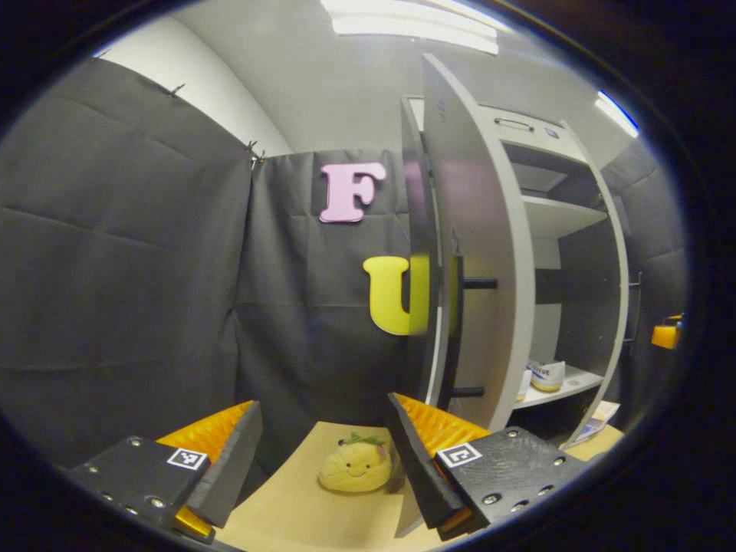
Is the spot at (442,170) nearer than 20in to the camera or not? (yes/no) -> Yes
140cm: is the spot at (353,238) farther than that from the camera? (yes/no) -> No
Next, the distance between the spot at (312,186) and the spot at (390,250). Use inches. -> That's roughly 20.9in.
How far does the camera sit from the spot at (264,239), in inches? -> Somewhere near 40.6in.
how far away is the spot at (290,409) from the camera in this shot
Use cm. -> 86.6cm, roughly.
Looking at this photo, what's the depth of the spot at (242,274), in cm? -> It's 96.9cm away.
